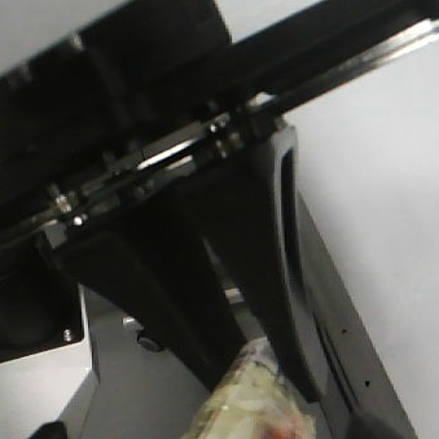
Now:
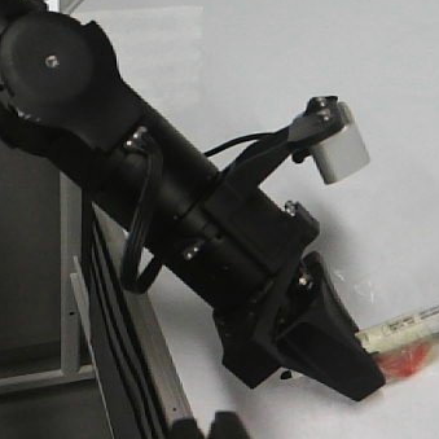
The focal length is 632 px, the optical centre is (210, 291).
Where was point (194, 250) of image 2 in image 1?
moved
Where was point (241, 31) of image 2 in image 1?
out of view
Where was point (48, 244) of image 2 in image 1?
hidden
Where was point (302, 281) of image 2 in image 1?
moved
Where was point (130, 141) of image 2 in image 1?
moved
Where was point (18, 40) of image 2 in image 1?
moved
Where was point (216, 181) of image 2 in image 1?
moved
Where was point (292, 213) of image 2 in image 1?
moved
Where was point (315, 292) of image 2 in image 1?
moved
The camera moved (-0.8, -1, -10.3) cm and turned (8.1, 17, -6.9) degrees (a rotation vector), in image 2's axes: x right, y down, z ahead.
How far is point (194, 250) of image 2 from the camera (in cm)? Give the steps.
Same point in image 1: it moved, so can't triangulate
Depth ≈ 32.4 cm
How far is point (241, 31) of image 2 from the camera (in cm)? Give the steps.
Same point in image 1: out of view, so can't triangulate
Depth ≈ 55.9 cm
